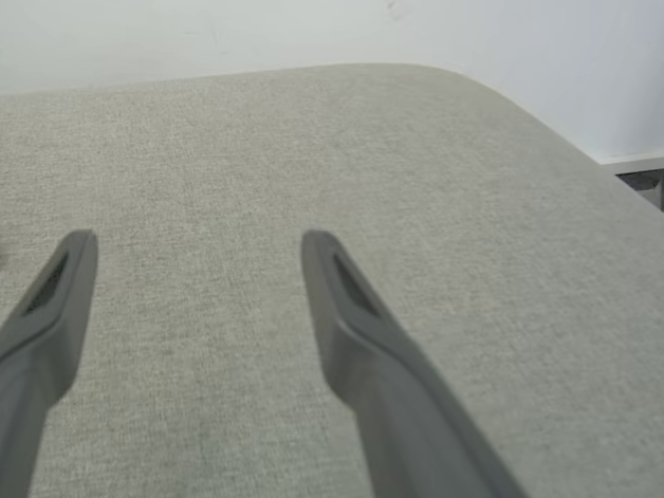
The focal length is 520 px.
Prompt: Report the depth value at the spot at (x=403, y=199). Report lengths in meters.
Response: 0.281 meters.

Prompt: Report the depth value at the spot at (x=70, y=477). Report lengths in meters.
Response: 0.146 meters.

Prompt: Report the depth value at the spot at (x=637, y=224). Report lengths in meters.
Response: 0.306 meters.

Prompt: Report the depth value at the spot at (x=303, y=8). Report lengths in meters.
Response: 0.565 meters.

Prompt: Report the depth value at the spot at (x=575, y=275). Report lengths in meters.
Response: 0.262 meters.

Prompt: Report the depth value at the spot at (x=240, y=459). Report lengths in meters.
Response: 0.164 meters.

